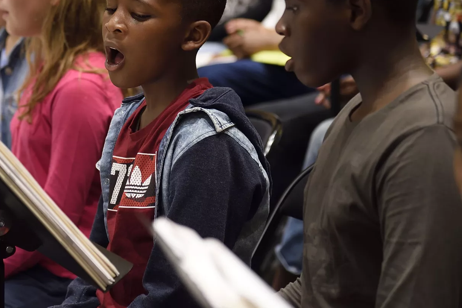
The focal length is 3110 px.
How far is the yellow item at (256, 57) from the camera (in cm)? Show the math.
Edge pixels: (221, 51), (289, 59)
Real size: about 11.7 cm
Size in the image = sqrt((289 - 221)^2 + (59 - 51)^2) = 68 px
Distance from the camera = focal length * real size / size in the image = 3110 * 11.7 / 68 = 535.1 cm
